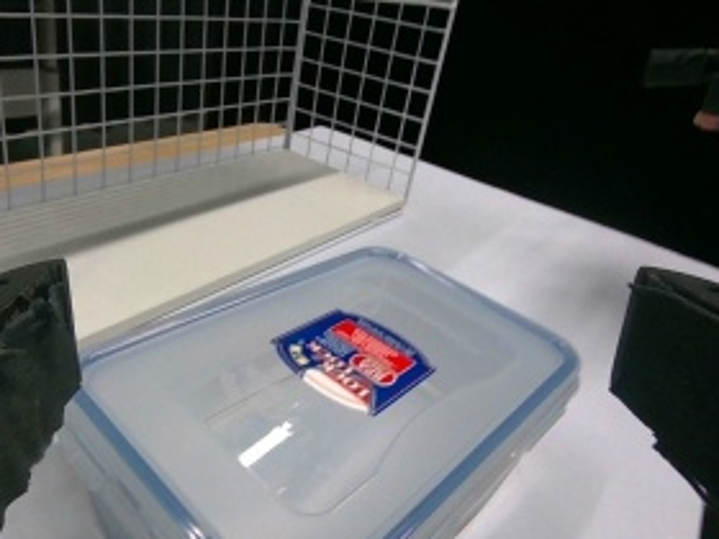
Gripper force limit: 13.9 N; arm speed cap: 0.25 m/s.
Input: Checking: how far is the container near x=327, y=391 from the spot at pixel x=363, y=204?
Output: 34.5 centimeters
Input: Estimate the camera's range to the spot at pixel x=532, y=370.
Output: 24.2 centimeters
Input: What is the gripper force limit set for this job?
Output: 13.9 N
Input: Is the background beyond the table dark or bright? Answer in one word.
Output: Dark
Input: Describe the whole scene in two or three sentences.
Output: A clear plastic container with a blue-edged lid and a red, white and blue label sits on a white surface between two dark gripper fingers. Behind it is a wire grid rack with a pale, flat base. The area beyond the table is mostly black, with part of a person's hand or arm seeming to show at the right edge.
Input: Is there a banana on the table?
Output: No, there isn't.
